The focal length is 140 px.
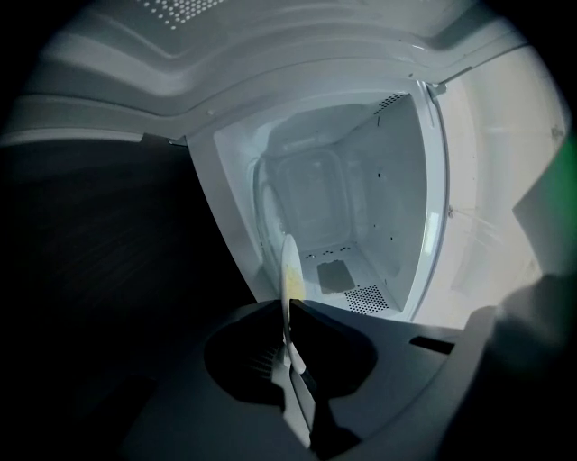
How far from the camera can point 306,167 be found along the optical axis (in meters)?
0.32

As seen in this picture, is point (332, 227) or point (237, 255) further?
point (332, 227)

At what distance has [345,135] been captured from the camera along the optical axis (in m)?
0.22

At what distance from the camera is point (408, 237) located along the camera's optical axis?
14.3 centimetres

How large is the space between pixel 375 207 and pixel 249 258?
0.24 meters

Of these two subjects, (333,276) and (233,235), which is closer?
(233,235)

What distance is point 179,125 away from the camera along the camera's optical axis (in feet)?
0.21

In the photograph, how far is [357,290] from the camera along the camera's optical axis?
24.4cm

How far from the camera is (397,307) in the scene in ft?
0.59

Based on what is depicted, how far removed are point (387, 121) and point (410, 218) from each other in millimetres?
118

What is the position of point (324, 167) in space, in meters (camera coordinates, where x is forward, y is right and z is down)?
(0.315, 0.089, -0.164)

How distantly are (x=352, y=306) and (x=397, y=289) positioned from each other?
0.09 meters

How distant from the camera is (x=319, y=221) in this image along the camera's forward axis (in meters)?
0.37

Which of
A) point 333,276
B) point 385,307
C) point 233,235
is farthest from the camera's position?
point 333,276

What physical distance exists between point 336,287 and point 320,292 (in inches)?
1.40

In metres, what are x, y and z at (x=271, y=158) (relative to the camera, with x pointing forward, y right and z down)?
(0.281, -0.036, -0.165)

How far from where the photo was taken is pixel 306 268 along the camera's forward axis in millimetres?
344
